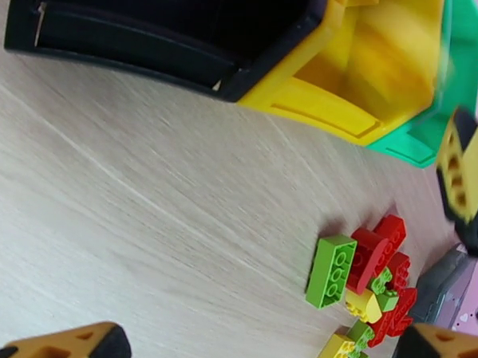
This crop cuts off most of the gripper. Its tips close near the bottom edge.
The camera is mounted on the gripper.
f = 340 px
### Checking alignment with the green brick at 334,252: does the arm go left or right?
Right.

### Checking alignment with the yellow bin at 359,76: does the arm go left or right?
Right.

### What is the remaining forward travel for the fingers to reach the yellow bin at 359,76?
0.195 meters.

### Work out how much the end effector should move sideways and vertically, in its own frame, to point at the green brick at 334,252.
Right by 0.060 meters and down by 0.094 meters.

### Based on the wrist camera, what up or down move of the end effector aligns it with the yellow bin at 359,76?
Up by 0.044 meters.

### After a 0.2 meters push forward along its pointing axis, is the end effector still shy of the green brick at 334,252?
No.

